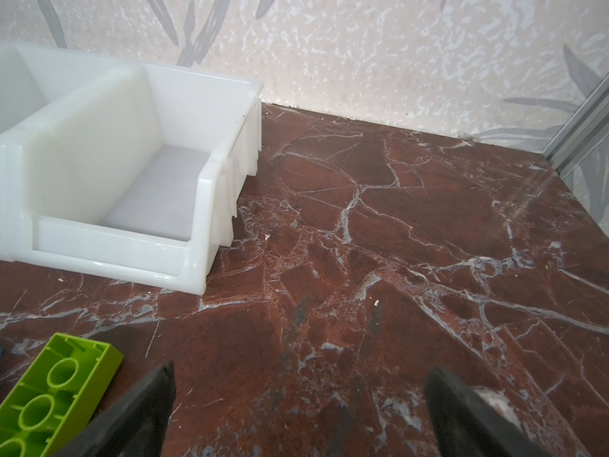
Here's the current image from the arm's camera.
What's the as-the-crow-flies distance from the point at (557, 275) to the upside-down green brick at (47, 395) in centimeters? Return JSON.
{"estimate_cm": 37.0}
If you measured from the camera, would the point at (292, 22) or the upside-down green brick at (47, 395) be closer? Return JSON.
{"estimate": "upside-down green brick at (47, 395)"}
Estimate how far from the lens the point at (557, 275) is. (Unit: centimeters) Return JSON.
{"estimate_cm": 23.7}
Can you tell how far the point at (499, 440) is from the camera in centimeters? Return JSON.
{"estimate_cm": 6.2}
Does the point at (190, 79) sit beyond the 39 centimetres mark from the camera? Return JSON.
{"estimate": false}
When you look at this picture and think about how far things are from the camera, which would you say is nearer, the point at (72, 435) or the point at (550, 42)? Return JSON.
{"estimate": "point at (72, 435)"}
